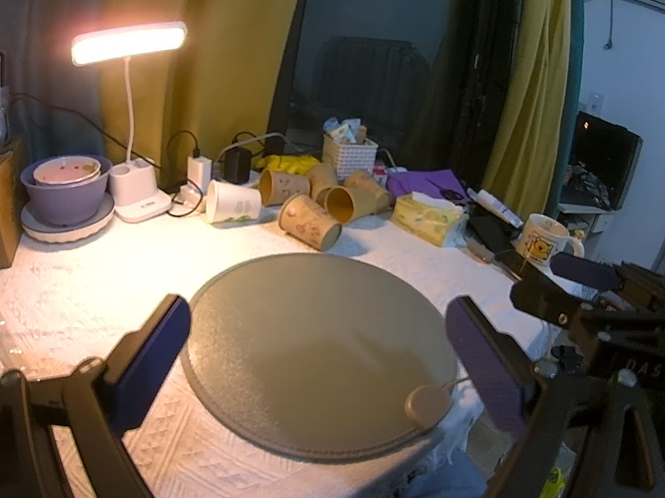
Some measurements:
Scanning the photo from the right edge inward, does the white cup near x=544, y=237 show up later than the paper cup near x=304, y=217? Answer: no
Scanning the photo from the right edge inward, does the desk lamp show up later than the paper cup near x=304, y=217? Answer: yes
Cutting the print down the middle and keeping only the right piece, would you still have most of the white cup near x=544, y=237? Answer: yes
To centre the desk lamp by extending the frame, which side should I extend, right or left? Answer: left
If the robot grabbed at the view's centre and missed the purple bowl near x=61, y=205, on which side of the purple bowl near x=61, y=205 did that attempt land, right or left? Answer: right
